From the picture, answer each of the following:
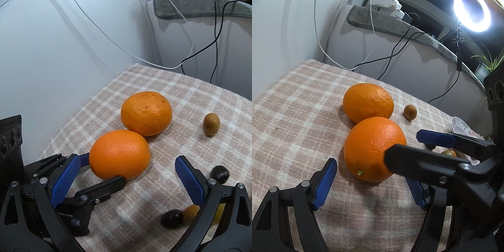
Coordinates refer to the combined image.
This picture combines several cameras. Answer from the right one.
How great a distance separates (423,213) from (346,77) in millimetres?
295

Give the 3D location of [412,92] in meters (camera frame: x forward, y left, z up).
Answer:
(0.489, -0.152, 0.146)

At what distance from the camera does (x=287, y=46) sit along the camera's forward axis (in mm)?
147

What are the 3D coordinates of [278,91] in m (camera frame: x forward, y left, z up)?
(0.146, 0.171, 0.063)

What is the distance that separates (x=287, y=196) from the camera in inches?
2.14

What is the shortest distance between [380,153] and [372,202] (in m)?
0.063

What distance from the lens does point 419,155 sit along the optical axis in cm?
6.2

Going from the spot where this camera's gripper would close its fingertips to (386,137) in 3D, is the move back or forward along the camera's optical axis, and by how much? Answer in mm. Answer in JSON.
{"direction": "back", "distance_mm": 28}

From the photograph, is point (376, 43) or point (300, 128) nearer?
point (300, 128)

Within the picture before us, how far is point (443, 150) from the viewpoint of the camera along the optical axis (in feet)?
0.737

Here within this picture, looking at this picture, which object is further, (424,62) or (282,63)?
(424,62)

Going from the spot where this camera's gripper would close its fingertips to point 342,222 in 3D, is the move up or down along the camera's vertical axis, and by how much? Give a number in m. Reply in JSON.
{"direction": "down", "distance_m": 0.055}

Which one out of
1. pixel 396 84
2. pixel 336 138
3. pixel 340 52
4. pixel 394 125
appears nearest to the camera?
pixel 394 125

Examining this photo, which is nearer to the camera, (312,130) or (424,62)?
(312,130)

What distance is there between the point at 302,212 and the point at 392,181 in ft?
0.372

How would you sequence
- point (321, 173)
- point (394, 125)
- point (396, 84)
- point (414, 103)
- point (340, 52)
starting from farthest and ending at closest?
point (396, 84)
point (340, 52)
point (414, 103)
point (394, 125)
point (321, 173)

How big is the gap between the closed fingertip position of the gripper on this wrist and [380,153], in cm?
4.0

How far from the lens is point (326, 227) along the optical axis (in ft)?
0.240

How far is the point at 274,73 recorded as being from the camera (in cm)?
14.7

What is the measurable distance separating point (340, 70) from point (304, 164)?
23.5 centimetres

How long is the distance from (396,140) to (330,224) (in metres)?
0.105

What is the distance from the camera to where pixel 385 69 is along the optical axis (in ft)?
1.397

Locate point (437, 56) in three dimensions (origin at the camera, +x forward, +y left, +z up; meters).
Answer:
(0.360, -0.234, 0.265)

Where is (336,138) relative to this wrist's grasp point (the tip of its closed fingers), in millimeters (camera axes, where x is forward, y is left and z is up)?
(15, 43, 21)

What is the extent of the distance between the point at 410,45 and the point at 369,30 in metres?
0.153

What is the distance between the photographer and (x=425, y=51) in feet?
1.156

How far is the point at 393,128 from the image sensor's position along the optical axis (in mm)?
111
